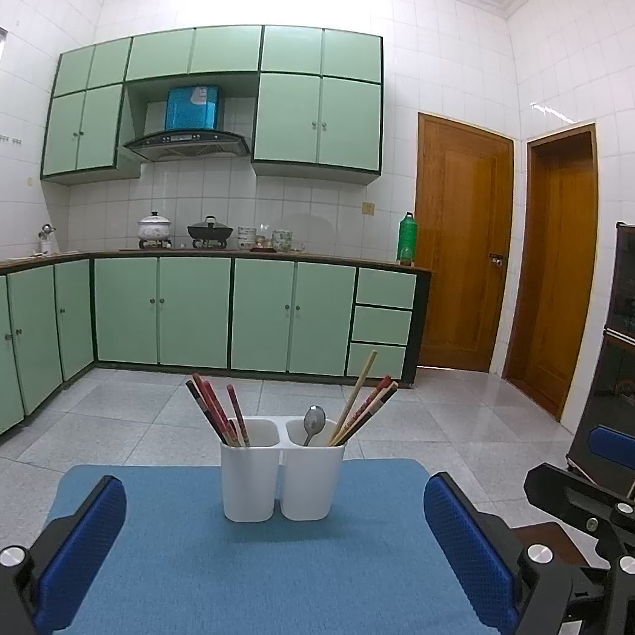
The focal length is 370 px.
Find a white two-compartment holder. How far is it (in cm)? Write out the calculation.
Position in the image: (249, 470)
Opposite edges: (221, 469), (340, 469)
Size in pixels = 340 − 221 = 119 px
Physical size ≈ 14.3 cm
Distance = focal length × physical size ÷ size in pixels = 370 × 14.3 ÷ 119 = 44.5 cm
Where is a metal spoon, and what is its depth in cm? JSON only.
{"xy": [312, 423], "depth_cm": 47.9}
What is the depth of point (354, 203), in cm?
242.6
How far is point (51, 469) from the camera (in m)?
1.25
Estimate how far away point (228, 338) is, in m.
2.25
